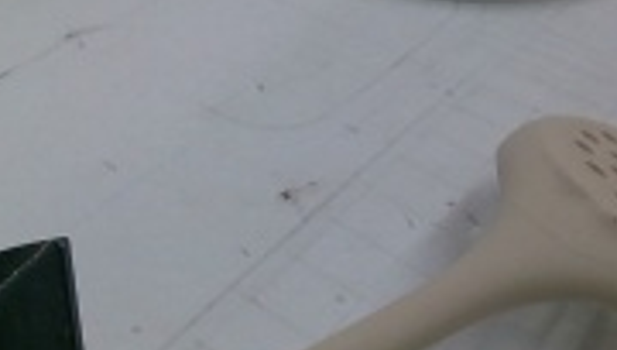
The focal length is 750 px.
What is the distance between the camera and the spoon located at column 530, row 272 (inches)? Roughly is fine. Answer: 6 inches.
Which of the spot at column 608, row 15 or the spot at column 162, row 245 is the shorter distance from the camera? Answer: The spot at column 162, row 245.
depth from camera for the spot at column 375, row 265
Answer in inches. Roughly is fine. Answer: 8 inches.
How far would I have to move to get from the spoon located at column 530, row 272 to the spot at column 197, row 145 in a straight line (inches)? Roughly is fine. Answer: 5 inches.
